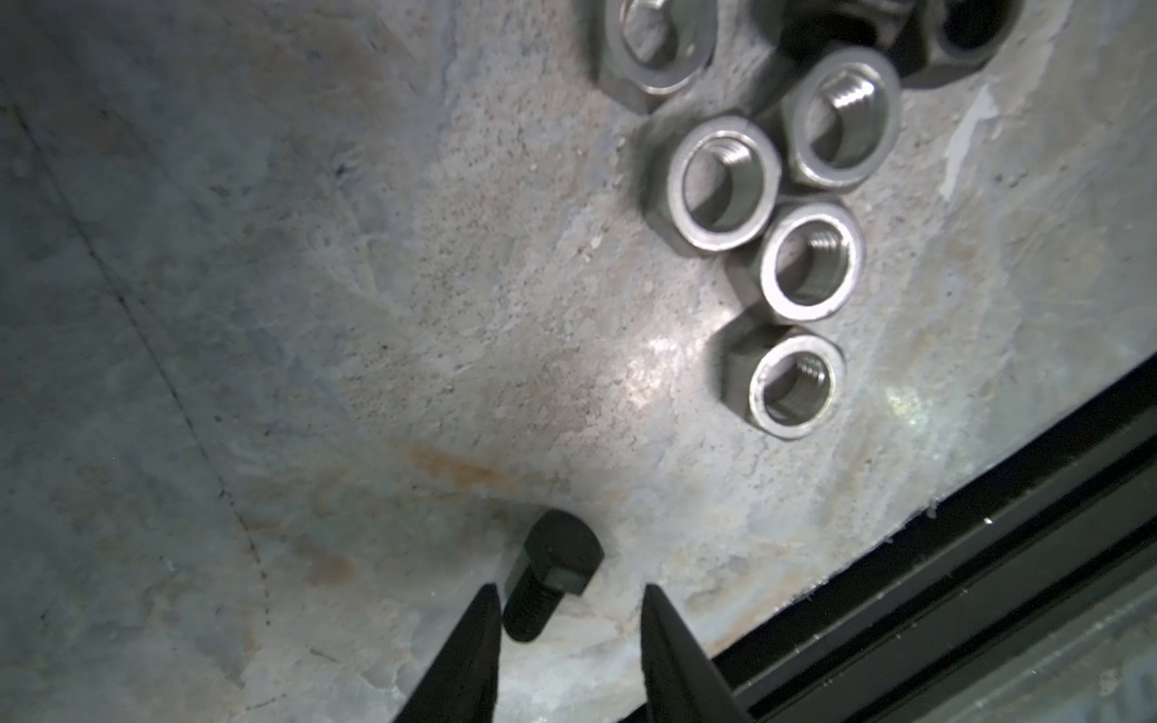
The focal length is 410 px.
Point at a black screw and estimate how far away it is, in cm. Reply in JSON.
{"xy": [564, 550], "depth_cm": 9.6}
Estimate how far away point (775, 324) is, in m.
0.096
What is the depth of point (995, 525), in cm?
12.1
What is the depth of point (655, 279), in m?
0.095
